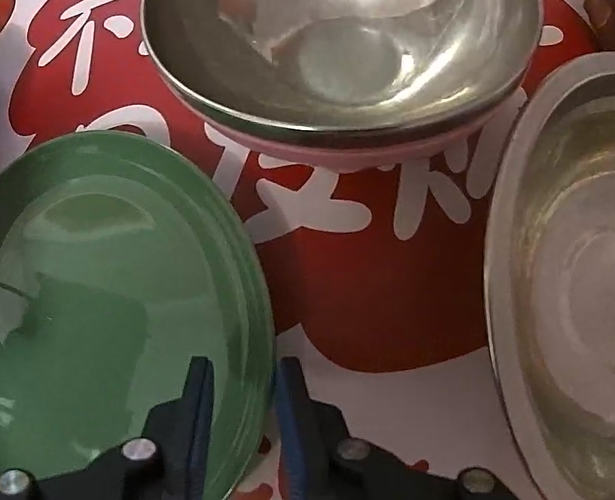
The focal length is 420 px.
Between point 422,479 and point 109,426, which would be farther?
point 109,426

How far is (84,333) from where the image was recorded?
0.489ft

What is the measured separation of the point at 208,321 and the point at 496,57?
126 millimetres

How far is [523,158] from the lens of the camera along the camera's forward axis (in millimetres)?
98

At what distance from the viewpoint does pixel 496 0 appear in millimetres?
96

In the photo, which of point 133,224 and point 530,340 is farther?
point 133,224

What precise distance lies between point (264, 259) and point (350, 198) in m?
0.039

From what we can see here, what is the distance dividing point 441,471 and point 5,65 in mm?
321

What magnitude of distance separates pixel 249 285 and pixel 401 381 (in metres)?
0.062

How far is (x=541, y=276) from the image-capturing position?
0.135 meters

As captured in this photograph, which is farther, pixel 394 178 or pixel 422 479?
pixel 394 178

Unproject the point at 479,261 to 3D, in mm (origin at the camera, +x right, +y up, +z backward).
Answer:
(63, -4, -142)

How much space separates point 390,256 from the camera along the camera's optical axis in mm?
147

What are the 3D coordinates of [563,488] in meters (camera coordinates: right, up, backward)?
(0.070, -0.060, -0.080)

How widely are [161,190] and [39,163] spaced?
0.066m

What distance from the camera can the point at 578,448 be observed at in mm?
115

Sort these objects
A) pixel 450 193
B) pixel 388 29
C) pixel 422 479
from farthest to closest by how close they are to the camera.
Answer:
1. pixel 450 193
2. pixel 388 29
3. pixel 422 479

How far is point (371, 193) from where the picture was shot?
15.2cm

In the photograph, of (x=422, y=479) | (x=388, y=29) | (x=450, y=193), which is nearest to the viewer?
(x=422, y=479)

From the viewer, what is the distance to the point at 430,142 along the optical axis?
93 mm

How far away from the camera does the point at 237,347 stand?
0.443 ft

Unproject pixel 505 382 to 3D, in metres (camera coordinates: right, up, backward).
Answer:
(0.049, -0.031, -0.089)
